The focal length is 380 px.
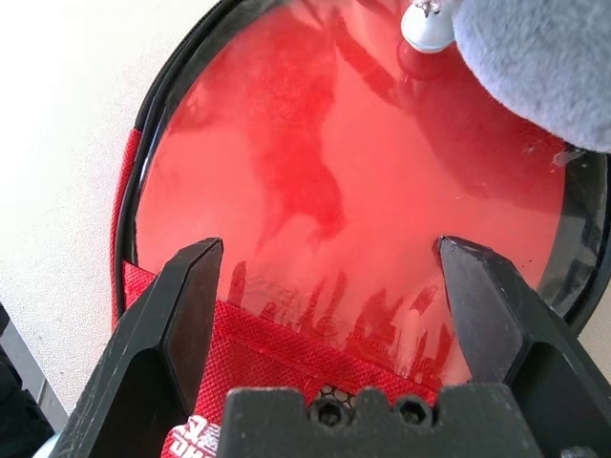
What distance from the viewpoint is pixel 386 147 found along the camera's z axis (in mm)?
133

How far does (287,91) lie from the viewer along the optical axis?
144 millimetres

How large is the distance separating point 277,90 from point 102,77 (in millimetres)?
102

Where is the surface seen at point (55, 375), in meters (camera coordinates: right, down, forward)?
(-0.099, 0.059, 0.150)

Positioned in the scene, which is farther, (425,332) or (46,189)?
(46,189)

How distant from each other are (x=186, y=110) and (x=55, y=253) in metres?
0.089

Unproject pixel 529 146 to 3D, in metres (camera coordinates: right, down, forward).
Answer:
(0.076, -0.027, 0.123)

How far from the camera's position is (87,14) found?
19.2 cm

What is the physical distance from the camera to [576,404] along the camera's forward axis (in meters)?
0.066

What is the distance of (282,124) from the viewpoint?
142mm

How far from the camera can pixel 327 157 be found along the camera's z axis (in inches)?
5.36

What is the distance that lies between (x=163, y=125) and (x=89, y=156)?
0.052 m

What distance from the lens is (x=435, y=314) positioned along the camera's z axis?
11.8cm

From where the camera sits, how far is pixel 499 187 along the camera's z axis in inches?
4.82

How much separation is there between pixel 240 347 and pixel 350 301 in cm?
3.9

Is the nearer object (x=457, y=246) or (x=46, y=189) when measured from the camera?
(x=457, y=246)

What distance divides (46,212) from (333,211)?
0.452ft

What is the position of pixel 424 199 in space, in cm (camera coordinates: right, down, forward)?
(4.2, -1.0, 12.7)

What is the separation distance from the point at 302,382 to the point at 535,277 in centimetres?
7.9

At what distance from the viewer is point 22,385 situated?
0.150 meters
